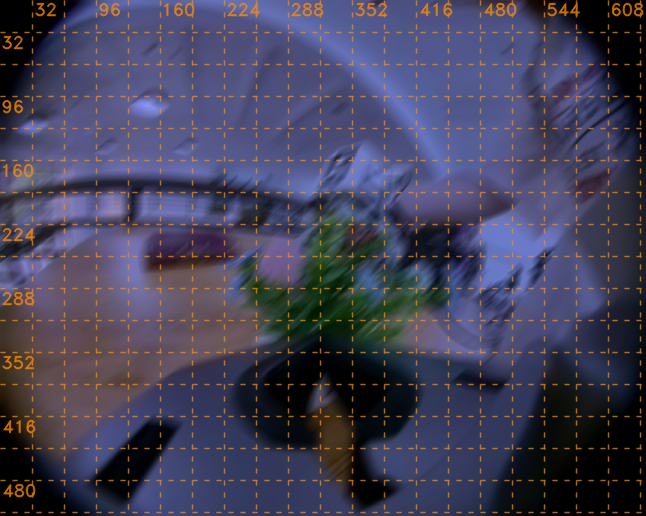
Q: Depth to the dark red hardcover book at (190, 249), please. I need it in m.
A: 0.28 meters
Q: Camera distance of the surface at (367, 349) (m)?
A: 0.07 meters
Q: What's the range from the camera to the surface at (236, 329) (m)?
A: 0.18 meters
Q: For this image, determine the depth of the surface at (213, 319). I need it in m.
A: 0.18 meters
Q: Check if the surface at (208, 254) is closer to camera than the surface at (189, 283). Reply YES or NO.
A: NO
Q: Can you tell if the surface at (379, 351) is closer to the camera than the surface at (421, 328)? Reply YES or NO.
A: YES
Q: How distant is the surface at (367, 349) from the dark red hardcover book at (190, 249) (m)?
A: 0.38 meters
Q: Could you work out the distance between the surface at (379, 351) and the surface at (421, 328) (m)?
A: 0.31 meters
